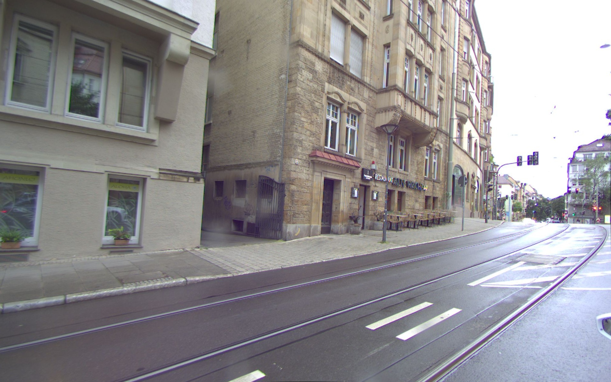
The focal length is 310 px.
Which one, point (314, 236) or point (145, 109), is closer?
point (145, 109)

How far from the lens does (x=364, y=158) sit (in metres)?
15.0

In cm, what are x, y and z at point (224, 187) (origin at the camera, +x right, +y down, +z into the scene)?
(-387, -24, 1457)

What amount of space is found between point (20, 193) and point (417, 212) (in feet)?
53.1

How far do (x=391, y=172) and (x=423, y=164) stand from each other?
5.59 metres

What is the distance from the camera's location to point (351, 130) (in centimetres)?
1507

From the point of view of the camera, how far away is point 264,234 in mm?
12027

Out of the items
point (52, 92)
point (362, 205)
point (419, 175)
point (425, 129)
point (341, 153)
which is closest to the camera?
point (52, 92)

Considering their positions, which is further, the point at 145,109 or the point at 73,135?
the point at 145,109

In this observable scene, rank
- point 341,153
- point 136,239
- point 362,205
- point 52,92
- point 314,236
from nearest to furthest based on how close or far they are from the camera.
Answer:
point 52,92
point 136,239
point 314,236
point 341,153
point 362,205

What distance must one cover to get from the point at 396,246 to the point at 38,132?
399 inches

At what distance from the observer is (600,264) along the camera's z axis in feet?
24.1

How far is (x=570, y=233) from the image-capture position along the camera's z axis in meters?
14.8

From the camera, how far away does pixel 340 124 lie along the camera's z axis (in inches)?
543

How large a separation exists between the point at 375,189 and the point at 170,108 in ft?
34.3

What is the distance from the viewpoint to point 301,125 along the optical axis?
11760 millimetres

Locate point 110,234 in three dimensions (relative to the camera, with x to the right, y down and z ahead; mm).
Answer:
(-4981, 1003, 7908)

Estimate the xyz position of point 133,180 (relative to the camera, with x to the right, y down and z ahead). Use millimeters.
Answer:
(-4732, -318, 8486)

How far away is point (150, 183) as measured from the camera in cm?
817

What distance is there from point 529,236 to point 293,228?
10384 millimetres

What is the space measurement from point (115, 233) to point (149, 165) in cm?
181

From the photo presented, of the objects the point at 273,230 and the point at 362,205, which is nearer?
the point at 273,230

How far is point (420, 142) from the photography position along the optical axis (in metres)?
18.9
